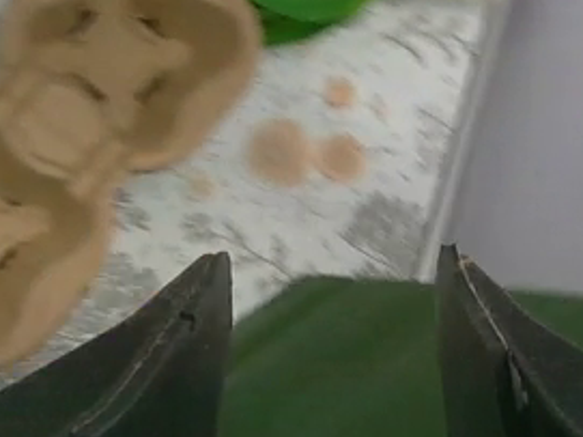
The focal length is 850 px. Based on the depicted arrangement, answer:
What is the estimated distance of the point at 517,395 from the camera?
87mm

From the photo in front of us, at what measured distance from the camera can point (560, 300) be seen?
0.996 feet

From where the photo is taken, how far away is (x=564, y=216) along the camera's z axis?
0.487 metres

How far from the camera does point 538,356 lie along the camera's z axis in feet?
0.314

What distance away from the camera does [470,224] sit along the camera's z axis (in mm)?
555

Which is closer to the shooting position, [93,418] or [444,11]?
[93,418]

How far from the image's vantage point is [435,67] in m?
0.537

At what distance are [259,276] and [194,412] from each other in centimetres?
36.5

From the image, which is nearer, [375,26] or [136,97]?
[136,97]

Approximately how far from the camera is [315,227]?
0.497 metres

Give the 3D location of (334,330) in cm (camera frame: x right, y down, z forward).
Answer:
(2.0, 5.0, 38.8)

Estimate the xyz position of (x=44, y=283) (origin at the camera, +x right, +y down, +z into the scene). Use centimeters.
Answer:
(-10.5, 2.7, 36.9)

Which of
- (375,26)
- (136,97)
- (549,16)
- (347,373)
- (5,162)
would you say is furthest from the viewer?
(549,16)

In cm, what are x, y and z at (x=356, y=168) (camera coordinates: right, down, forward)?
(3.9, -3.0, 51.0)

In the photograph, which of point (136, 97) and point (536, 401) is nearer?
point (536, 401)

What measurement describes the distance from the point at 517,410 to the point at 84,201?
31.7cm

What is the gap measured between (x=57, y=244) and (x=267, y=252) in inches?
5.23

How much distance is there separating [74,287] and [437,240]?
0.828 ft

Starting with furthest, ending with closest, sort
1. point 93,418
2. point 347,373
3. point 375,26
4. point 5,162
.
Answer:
point 375,26 → point 5,162 → point 347,373 → point 93,418

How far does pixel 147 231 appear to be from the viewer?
0.452 m

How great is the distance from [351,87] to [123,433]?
0.443 metres

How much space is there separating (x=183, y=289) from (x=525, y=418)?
0.058 meters

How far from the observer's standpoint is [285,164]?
0.488m
